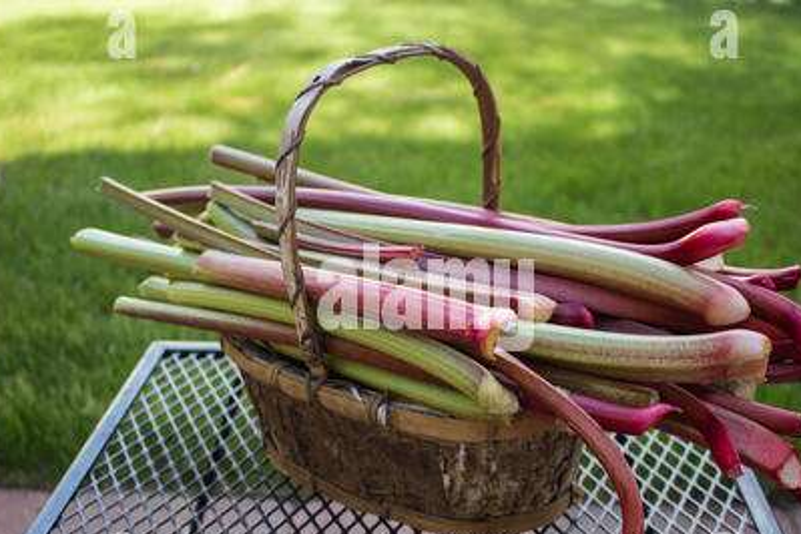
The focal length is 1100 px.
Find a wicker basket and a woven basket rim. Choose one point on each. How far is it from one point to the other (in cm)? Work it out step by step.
Wicker basket: at (396, 430), depth ≈ 77.7 cm
Woven basket rim: at (374, 400), depth ≈ 76.5 cm
Difference in the image plane ≈ 2.7 cm
Depth difference = 77.7 − 76.5 = 1.2 cm
Total distance = √(difference in the image plane² + depth difference²) = √(2.7² + 1.2²) = 3.0 cm
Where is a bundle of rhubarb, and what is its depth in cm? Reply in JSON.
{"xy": [494, 316], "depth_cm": 73.0}
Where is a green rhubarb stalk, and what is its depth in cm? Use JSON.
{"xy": [559, 261], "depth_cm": 81.0}
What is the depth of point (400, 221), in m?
0.870
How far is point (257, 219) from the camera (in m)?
0.900
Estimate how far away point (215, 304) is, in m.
0.853
